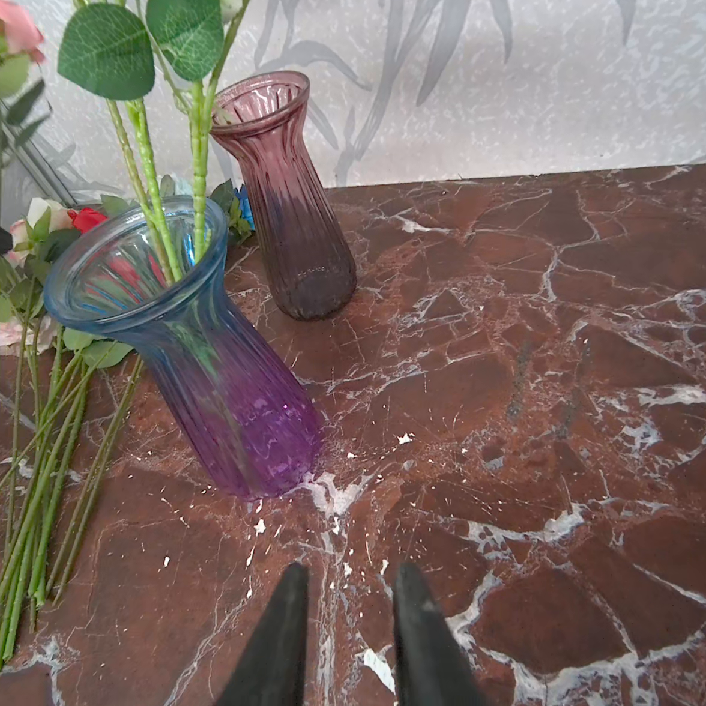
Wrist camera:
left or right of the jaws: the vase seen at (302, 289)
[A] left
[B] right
[A] left
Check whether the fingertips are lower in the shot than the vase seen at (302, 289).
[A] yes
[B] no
[A] yes
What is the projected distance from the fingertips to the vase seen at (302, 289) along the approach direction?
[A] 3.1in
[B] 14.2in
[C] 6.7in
[B] 14.2in
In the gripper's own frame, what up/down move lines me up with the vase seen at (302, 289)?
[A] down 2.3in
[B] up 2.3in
[A] down 2.3in
